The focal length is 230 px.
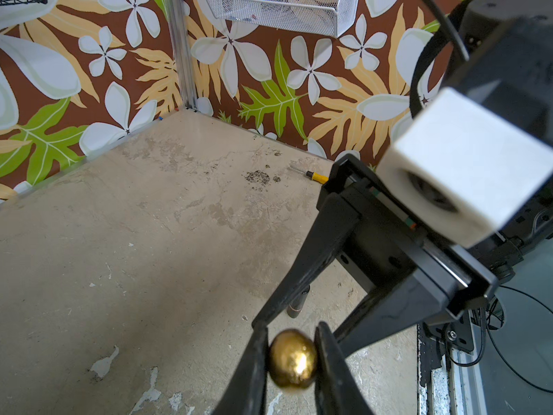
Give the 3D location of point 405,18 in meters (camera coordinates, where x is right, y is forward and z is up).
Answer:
(0.255, 0.431, 0.347)

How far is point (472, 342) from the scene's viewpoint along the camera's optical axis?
33.7cm

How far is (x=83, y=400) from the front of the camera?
0.279 metres

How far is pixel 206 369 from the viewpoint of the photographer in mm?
304

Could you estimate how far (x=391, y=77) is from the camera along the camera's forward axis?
1.645 ft

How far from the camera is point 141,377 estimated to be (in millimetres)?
295

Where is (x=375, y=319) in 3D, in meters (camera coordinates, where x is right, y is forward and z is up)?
(0.047, 0.108, -0.049)

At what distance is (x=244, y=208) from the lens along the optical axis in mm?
489

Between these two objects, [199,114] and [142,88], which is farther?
[199,114]

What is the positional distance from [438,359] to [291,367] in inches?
15.22

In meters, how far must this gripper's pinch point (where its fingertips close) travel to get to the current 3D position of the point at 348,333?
0.031

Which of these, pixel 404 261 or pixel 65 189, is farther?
pixel 65 189

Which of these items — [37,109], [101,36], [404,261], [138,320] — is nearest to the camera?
[404,261]

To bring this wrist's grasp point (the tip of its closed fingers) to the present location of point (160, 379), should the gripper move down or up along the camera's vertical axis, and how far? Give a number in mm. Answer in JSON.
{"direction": "down", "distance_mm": 145}

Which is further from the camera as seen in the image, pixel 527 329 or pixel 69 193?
pixel 69 193

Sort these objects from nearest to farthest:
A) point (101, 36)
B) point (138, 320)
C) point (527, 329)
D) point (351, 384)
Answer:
point (351, 384)
point (138, 320)
point (527, 329)
point (101, 36)

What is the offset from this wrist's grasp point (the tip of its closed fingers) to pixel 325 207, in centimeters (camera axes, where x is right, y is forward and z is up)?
(2.0, 3.2, 4.9)

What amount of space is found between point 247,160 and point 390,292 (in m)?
0.522

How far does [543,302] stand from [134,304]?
0.704 metres

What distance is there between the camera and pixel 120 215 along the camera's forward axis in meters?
0.450

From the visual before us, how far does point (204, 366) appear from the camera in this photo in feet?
1.005

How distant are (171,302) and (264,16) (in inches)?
20.38

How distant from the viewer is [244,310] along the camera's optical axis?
355mm

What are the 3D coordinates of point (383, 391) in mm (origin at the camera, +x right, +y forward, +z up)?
(143, 301, -228)

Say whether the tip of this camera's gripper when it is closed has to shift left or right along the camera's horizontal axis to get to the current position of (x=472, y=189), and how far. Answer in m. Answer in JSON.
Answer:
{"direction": "right", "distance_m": 0.039}

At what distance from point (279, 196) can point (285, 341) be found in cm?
44.6

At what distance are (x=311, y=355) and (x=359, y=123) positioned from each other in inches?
24.32
